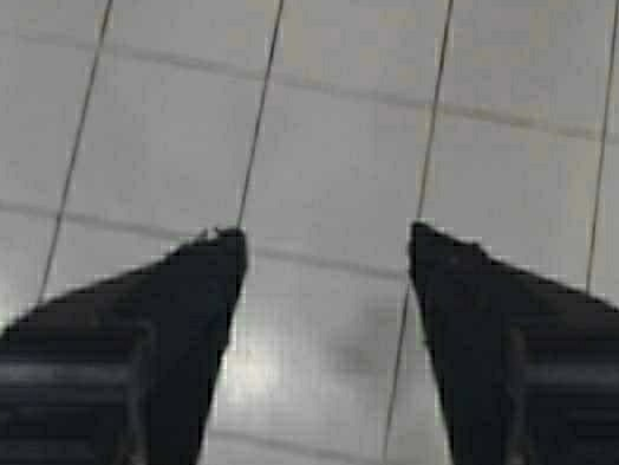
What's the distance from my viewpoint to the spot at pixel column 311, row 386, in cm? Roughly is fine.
The spot at pixel column 311, row 386 sits about 115 centimeters away.
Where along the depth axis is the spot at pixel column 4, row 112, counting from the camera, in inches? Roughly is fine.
Looks like 47 inches.
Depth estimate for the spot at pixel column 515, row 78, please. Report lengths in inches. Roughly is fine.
48 inches or so.
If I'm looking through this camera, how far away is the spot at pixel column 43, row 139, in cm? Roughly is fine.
Its depth is about 119 centimeters.
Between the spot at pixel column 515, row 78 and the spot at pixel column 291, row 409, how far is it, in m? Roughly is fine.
My estimate is 0.63 meters.
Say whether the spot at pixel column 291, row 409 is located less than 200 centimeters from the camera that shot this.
yes
